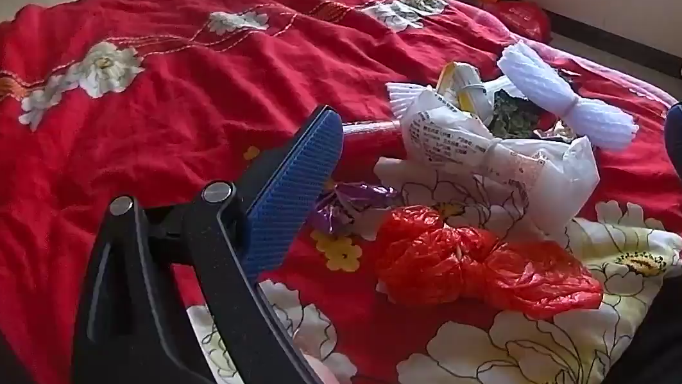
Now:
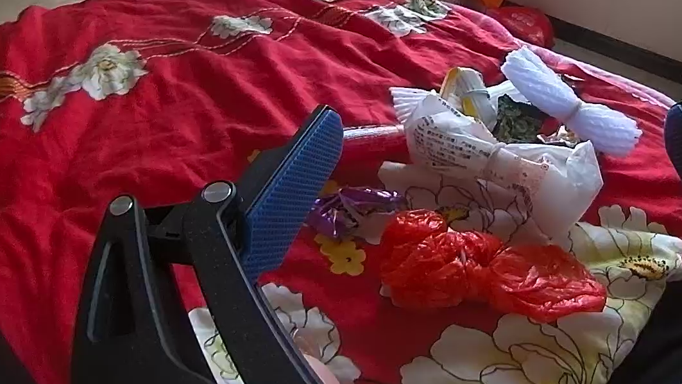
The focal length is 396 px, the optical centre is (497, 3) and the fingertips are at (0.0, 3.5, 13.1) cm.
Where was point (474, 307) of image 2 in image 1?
[470, 304]
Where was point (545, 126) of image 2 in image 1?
[541, 121]
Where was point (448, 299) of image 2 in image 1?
[444, 296]
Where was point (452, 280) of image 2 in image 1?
[448, 277]
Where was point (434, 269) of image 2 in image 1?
[430, 265]
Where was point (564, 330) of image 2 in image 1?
[561, 326]
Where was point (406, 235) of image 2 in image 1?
[402, 232]
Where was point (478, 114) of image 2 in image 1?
[474, 109]
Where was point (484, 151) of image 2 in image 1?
[480, 147]
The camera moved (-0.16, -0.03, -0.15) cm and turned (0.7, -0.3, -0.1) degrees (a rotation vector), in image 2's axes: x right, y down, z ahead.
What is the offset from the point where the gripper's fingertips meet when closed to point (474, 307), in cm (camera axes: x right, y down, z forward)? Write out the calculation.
Same point in image 1: (470, 304)
Lens distortion: too large to triangulate
Depth by eye: about 19.4 cm
Right of the camera: about -1.5 cm
Down from the camera: about 19.1 cm
Offset = (right, down, depth) - fingertips = (-1.5, 19.1, 19.4) - (0.0, 3.5, 13.1) = (-1.5, 15.6, 6.3) cm
Between the fingers? no
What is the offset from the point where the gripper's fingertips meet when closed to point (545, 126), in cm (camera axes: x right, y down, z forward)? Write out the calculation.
Same point in image 1: (541, 121)
Lens distortion: small
With the camera's turn undone = (541, 121) rotated by (-0.7, 0.3, 0.1) degrees = (543, 126)
Disparity in x = 543 - 545 = -2 px, too small to triangulate
Depth by eye: about 36.3 cm
Right of the camera: about 4.5 cm
Down from the camera: about 11.7 cm
Offset = (right, down, depth) - fingertips = (4.5, 11.7, 36.3) - (0.0, 3.5, 13.1) = (4.5, 8.2, 23.2) cm
Between the fingers? no
